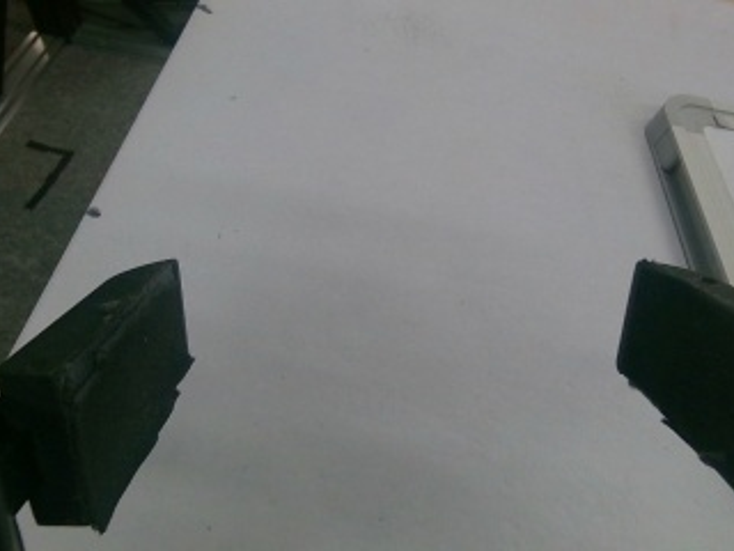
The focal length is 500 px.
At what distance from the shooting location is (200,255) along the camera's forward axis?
162 millimetres

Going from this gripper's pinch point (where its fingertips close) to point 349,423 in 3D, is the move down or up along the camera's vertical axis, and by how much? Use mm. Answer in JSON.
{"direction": "down", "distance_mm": 40}

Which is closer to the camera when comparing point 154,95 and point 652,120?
point 154,95

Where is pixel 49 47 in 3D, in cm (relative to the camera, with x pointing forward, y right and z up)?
(130.3, -85.5, 61.5)

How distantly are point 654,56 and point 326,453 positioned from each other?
28.7 cm

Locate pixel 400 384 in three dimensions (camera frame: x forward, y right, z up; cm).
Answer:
(15.2, 1.0, -3.3)

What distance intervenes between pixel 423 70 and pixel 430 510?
0.634 ft

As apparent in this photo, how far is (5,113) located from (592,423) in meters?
1.43

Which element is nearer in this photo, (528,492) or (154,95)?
(528,492)

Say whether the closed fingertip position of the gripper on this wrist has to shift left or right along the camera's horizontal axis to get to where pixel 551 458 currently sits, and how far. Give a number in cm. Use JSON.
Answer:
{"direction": "right", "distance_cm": 4.8}

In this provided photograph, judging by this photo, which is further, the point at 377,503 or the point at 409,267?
the point at 409,267

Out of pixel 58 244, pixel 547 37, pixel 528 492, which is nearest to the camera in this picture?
pixel 528 492

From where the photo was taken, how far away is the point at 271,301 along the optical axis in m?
0.16

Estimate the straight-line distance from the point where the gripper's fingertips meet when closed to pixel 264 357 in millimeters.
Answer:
56

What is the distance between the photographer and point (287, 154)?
0.19m

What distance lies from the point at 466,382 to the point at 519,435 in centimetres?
2.1

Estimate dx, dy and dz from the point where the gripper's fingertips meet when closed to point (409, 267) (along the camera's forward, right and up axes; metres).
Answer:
(0.063, 0.008, 0.005)

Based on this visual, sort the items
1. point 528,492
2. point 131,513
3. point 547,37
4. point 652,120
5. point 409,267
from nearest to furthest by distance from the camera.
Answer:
point 131,513, point 528,492, point 409,267, point 652,120, point 547,37

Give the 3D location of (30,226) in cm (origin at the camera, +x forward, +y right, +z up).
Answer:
(100.2, -69.5, 10.2)

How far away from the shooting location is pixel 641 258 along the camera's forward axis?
0.20 metres

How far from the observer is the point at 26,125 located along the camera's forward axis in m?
1.14

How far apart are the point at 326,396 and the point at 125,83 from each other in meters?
1.40

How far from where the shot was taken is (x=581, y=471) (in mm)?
147

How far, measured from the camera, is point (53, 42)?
51.74 inches

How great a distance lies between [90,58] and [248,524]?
152.5 cm

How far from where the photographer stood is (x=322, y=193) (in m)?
0.19

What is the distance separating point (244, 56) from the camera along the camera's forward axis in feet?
0.72
